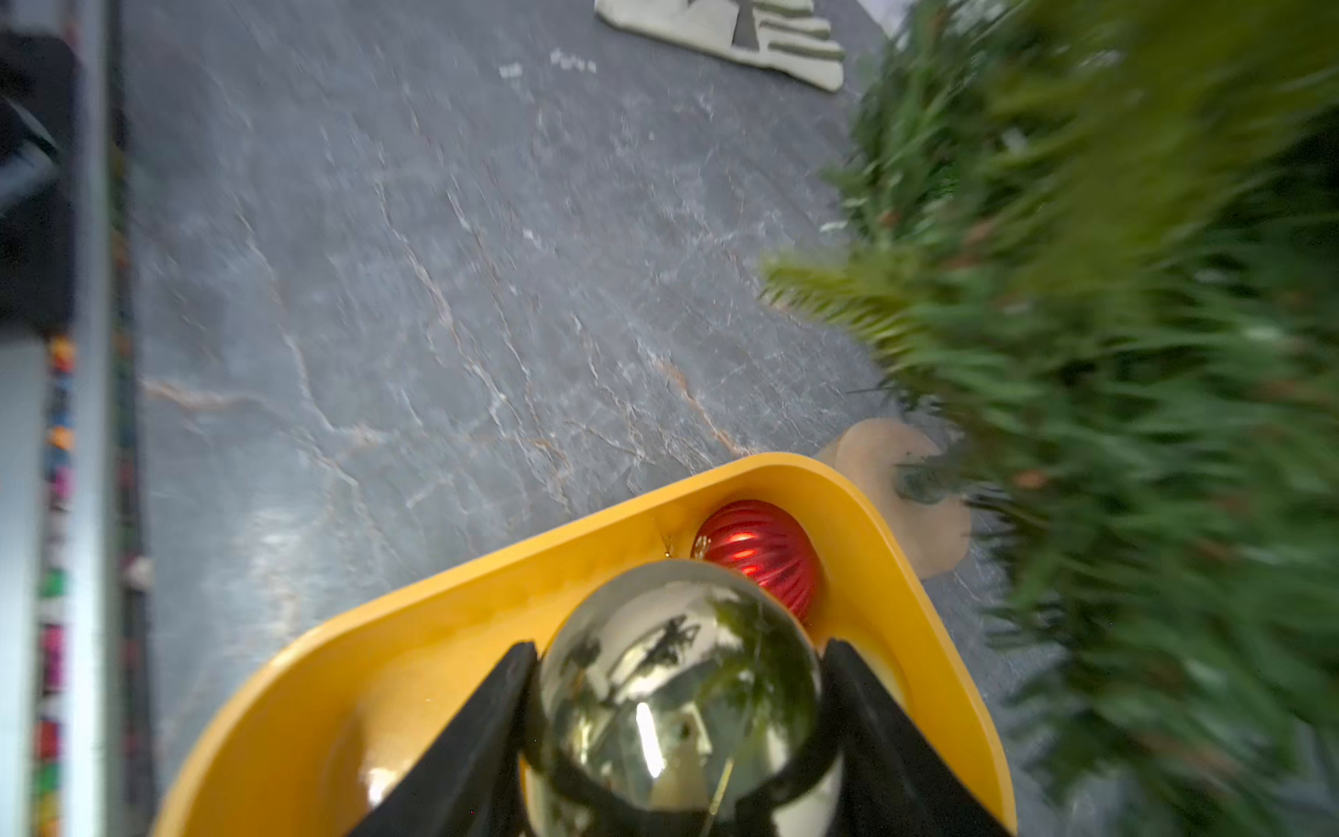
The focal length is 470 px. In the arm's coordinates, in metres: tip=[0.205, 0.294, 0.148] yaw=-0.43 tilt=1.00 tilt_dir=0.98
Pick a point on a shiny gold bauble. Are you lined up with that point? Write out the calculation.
Shiny gold bauble: pixel (681, 695)
Spot straight below the gripper: (676, 674)
Gap right in the picture ≈ -0.007 m
Gap up in the picture ≈ -0.003 m
Picture right, in the arm's axes = (cos(yaw), sin(yaw)) = (cos(-0.43), sin(-0.43)) = (0.909, -0.417)
Picture up, in the arm's axes = (-sin(yaw), cos(yaw)) = (0.417, 0.909)
Move = gap right * picture right + gap up * picture up = -0.007 * (0.909, -0.417) + (-0.003) * (0.417, 0.909) = (-0.008, 0.000) m
Goal = tip + move = (0.205, 0.294) + (-0.008, 0.000) = (0.197, 0.294) m
Distance to move = sqrt((-0.008)^2 + 0.000^2) = 0.008 m
Lined up (within 0.02 m)? 0.008 < 0.02, so yes
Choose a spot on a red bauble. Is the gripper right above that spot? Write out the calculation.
Red bauble: pixel (761, 555)
Spot straight below the gripper: (676, 674)
Gap right in the picture ≈ 0.056 m
Gap up in the picture ≈ 0.044 m
Picture right, in the arm's axes = (cos(yaw), sin(yaw)) = (cos(-0.43), sin(-0.43)) = (0.909, -0.417)
Picture up, in the arm's axes = (-sin(yaw), cos(yaw)) = (0.417, 0.909)
Move = gap right * picture right + gap up * picture up = 0.056 * (0.909, -0.417) + 0.044 * (0.417, 0.909) = (0.069, 0.017) m
Goal = tip + move = (0.205, 0.294) + (0.069, 0.017) = (0.274, 0.311) m
Distance to move = sqrt(0.069^2 + 0.017^2) = 0.071 m
Lined up (within 0.02 m)? 0.071 >= 0.02, so no
